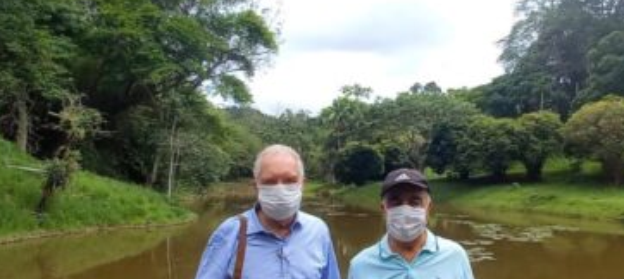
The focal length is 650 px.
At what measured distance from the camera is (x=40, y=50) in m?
15.7

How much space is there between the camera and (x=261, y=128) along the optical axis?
54.7 m

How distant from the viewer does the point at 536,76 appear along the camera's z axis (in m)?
44.5

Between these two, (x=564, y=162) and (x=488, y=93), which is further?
(x=488, y=93)

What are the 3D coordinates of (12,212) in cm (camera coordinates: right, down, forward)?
(-739, 186, 1743)

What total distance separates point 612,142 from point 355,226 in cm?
1252

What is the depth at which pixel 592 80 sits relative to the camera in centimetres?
3903

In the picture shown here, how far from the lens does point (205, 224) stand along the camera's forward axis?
76.6ft

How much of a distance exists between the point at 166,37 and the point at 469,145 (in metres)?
17.0

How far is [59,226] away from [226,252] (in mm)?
17967

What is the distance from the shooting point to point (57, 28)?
2106 cm

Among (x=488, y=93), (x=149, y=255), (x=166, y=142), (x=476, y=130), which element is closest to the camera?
(x=149, y=255)

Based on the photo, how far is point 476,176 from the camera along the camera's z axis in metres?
36.6

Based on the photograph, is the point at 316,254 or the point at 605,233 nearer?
the point at 316,254

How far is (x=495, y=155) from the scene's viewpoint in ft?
107

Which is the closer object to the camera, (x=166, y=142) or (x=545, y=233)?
(x=545, y=233)

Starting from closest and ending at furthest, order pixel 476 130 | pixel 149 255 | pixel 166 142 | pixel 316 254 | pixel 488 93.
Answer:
1. pixel 316 254
2. pixel 149 255
3. pixel 166 142
4. pixel 476 130
5. pixel 488 93

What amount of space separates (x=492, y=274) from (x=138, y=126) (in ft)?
60.9

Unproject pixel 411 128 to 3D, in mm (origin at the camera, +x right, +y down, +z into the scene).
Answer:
(6325, -703, 40891)

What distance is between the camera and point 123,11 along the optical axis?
24079 mm

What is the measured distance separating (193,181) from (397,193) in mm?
29337

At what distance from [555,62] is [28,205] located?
40.2 meters

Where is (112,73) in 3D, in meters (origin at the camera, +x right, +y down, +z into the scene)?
(-7.09, -2.38, 24.95)
